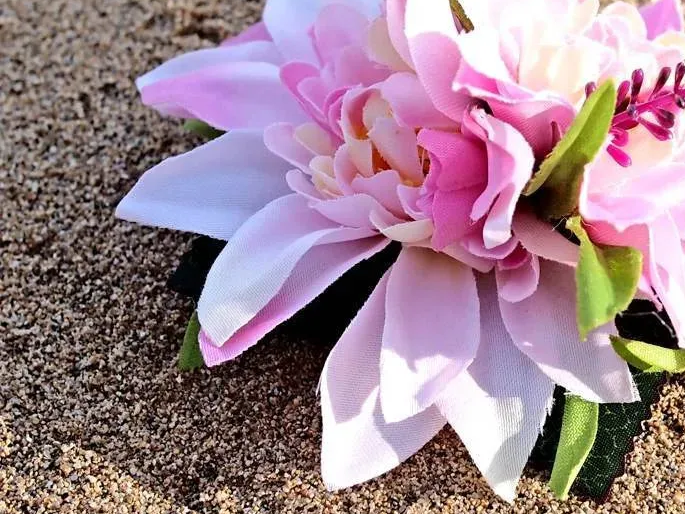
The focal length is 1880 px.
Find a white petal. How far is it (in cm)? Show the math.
Position in the image: (497, 400)
Endpoints: (491, 274), (507, 500)
Apparent span = √((507 − 491)² + (500 − 274)²) = 227 px
True span ≈ 3.8 cm
Distance from the camera = focal length × true span ÷ apparent span = 1880 × 3.8 ÷ 227 = 31.5 cm
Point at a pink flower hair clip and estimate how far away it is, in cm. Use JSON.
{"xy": [495, 190], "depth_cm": 30.6}
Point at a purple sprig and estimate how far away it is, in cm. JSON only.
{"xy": [671, 100], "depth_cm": 31.0}
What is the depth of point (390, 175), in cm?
31.3
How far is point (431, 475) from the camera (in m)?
0.333
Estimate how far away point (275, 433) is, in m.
0.338
